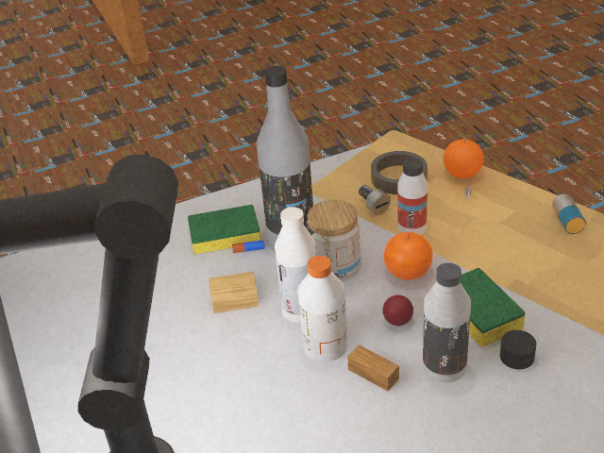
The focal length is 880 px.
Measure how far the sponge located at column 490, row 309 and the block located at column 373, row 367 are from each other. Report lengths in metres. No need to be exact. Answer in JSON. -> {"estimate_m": 0.2}
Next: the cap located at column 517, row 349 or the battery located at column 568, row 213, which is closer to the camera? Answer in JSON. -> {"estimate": "cap"}
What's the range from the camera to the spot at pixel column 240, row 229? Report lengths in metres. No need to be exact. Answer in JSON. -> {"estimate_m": 1.4}
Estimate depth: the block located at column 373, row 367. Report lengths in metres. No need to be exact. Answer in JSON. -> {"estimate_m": 1.1}
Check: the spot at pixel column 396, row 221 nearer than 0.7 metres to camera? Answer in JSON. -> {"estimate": false}
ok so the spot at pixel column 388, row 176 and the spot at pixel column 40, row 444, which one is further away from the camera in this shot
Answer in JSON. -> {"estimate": "spot at pixel column 388, row 176"}
